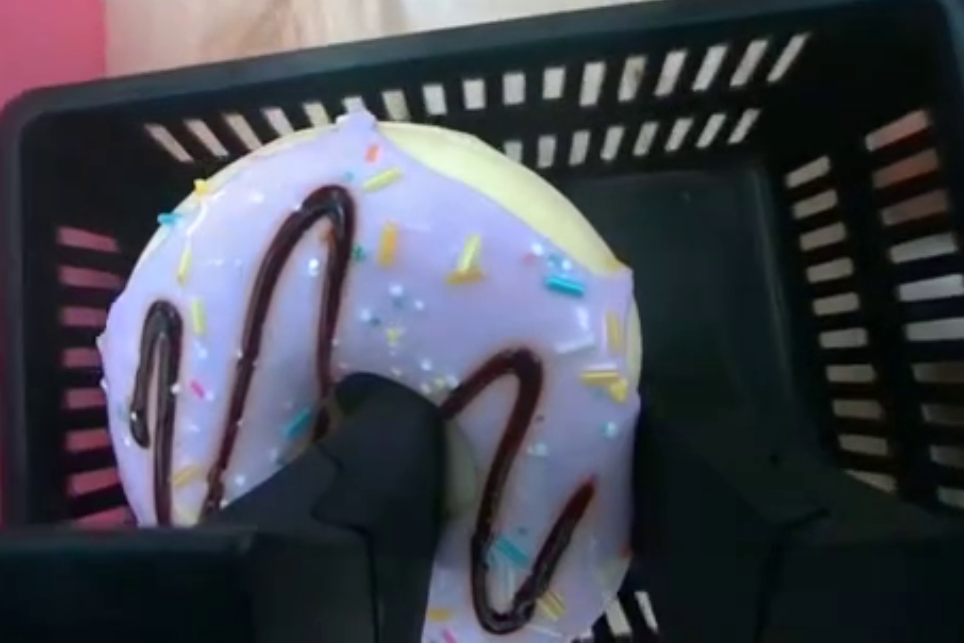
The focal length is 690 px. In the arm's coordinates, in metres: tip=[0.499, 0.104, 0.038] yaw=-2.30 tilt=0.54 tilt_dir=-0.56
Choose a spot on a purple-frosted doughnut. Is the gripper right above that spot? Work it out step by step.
Purple-frosted doughnut: pixel (392, 356)
Going straight down, the gripper lands at: (531, 386)
Offset right in the picture ≈ -0.018 m
Offset up in the picture ≈ 0.003 m
Picture right, in the arm's axes = (cos(yaw), sin(yaw)) = (cos(-2.30), sin(-2.30)) = (-0.666, -0.746)
Picture up, in the arm's axes = (-sin(yaw), cos(yaw)) = (0.746, -0.666)
Move = offset right × picture right + offset up × picture up = -0.018 × (-0.666, -0.746) + 0.003 × (0.746, -0.666) = (0.014, 0.011) m
Target = tip + move = (0.499, 0.104) + (0.014, 0.011) = (0.513, 0.115) m
Distance to move = √(0.014² + 0.011²) = 0.018 m
Lined up (within 0.02 m)? 0.018 < 0.02, so yes
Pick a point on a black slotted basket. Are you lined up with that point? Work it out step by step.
Black slotted basket: pixel (845, 241)
Going straight down, the gripper lands at: (531, 386)
Offset right in the picture ≈ 0.062 m
Offset up in the picture ≈ 0.028 m
Picture right, in the arm's axes = (cos(yaw), sin(yaw)) = (cos(-2.30), sin(-2.30)) = (-0.666, -0.746)
Picture up, in the arm's axes = (-sin(yaw), cos(yaw)) = (0.746, -0.666)
Move = offset right × picture right + offset up × picture up = 0.062 × (-0.666, -0.746) + 0.028 × (0.746, -0.666) = (-0.020, -0.065) m
Target = tip + move = (0.499, 0.104) + (-0.020, -0.065) = (0.479, 0.039) m
Distance to move = √((-0.020)² + (-0.065)²) = 0.068 m
Lined up (within 0.02 m)? 0.068 ≥ 0.02, so no
